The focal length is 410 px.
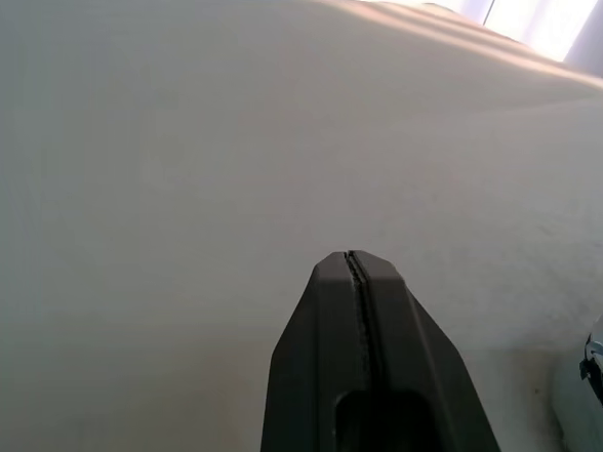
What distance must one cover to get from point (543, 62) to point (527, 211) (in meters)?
0.511

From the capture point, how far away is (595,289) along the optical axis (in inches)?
9.77

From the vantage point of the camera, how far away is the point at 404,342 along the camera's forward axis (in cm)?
6.3

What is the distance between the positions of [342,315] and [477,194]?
27.0 cm

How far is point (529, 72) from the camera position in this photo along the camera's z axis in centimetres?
60.6

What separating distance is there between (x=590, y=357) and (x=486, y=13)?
951 mm

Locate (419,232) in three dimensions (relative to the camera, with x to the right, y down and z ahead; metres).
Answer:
(0.075, 0.004, 0.256)

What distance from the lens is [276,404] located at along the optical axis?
5.8 cm

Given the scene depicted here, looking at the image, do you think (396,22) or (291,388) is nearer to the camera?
(291,388)

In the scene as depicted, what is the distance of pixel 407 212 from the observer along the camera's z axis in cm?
26.8

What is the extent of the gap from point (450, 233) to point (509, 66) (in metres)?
0.481

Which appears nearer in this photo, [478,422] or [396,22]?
[478,422]

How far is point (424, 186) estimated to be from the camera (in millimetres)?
297

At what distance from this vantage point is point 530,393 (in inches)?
7.30

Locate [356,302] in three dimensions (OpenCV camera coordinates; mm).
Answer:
(10, 14, 71)

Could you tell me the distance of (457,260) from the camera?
24.2cm

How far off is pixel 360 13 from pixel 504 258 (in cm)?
56.8

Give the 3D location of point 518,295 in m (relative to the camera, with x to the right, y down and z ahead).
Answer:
(0.125, 0.040, 0.230)

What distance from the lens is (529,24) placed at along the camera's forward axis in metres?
0.944
